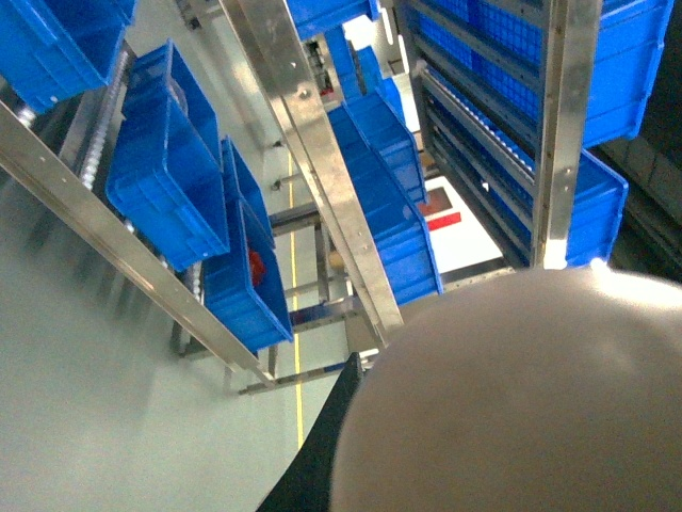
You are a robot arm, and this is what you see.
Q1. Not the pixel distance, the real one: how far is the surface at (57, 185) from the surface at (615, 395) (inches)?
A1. 41.6 in.

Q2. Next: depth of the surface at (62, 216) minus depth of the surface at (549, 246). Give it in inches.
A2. -10.2 in.

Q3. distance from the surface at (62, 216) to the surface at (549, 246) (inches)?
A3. 47.9 in.

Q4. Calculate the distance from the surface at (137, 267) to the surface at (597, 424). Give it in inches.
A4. 45.7 in.

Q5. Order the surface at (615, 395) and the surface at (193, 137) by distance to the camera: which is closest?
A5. The surface at (615, 395).

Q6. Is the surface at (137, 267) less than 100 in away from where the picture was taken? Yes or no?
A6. Yes.

